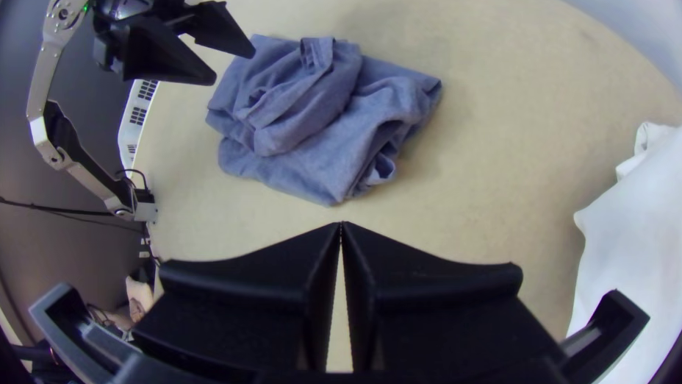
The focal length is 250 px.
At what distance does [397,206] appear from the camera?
24.6 centimetres

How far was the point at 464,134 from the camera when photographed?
0.216 m

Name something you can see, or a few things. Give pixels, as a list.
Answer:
- shirt (306,133)

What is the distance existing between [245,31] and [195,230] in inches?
15.23

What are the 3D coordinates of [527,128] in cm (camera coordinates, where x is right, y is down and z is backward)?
(17.7, -5.4, -18.6)

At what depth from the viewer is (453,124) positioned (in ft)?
0.725

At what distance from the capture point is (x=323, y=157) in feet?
0.735

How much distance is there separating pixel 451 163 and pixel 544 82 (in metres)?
0.136

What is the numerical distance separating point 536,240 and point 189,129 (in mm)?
584

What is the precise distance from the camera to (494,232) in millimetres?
201

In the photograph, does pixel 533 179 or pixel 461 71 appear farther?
pixel 461 71

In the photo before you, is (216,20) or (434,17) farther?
(434,17)

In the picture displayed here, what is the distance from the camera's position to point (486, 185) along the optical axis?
0.206 meters

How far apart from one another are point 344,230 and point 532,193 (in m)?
0.198

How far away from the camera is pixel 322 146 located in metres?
0.229

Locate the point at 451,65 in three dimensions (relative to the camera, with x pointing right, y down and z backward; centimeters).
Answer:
(11.6, -12.8, -21.9)

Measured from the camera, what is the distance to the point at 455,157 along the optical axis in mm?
221

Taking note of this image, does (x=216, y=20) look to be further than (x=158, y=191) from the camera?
No
